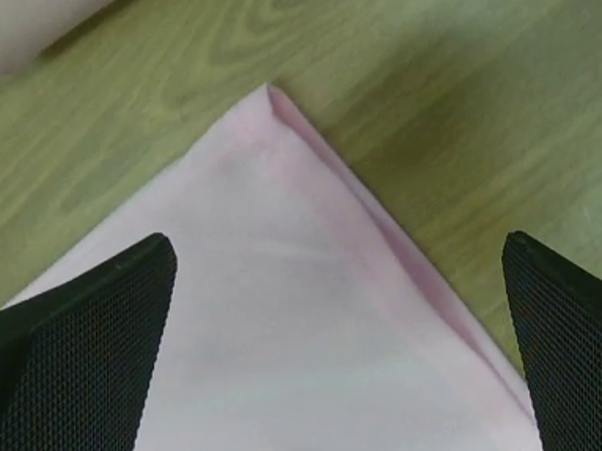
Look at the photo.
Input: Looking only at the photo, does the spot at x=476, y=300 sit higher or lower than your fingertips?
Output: lower
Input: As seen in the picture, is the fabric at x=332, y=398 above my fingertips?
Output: no
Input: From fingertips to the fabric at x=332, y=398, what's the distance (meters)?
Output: 0.098
